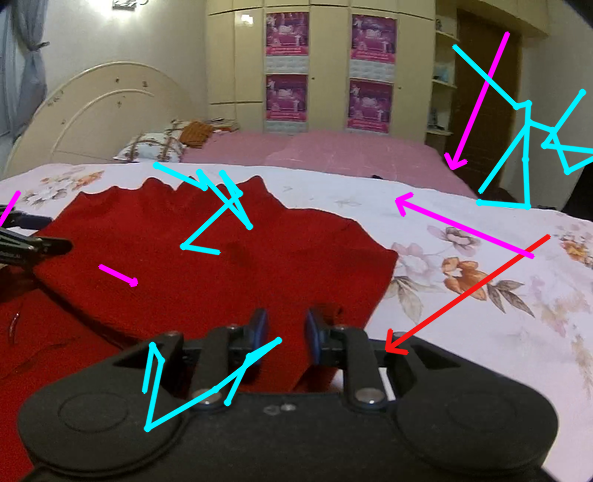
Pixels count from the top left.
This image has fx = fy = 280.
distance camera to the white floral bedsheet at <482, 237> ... 0.8 feet
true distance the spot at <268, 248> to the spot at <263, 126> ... 8.6 feet
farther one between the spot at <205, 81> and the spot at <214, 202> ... the spot at <205, 81>
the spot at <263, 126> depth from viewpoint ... 8.1 feet
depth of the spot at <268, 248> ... 0.6 feet
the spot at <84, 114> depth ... 3.5 feet
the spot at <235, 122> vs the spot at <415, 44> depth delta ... 2.5 feet
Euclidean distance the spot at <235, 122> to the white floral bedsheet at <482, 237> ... 8.8 feet
